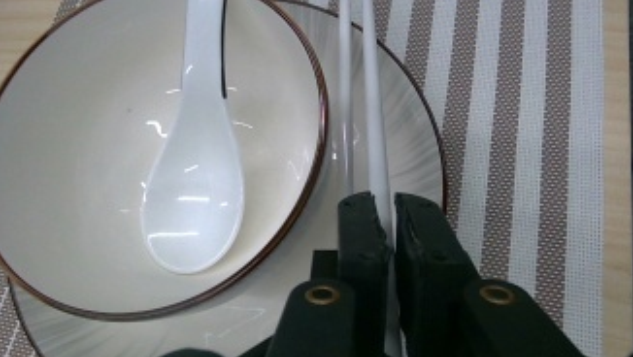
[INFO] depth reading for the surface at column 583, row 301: 15.9 cm
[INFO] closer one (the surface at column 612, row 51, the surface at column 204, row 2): The surface at column 204, row 2
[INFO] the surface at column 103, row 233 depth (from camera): 16.7 cm
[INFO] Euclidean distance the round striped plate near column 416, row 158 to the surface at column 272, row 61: 6.7 cm
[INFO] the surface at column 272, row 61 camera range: 16.0 cm
